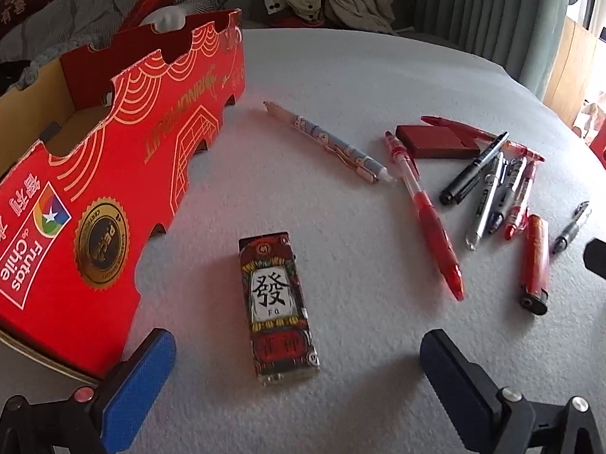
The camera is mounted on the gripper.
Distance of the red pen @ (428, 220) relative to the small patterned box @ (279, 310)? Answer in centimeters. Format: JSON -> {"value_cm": 9.4}
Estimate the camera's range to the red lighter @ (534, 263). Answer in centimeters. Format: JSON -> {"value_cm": 12.8}
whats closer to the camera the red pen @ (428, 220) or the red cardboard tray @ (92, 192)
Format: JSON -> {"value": "red cardboard tray"}
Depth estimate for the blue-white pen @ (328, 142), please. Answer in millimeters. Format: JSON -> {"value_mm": 191}
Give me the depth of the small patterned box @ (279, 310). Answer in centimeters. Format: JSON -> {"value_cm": 11.2}
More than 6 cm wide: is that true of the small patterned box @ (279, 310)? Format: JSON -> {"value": false}
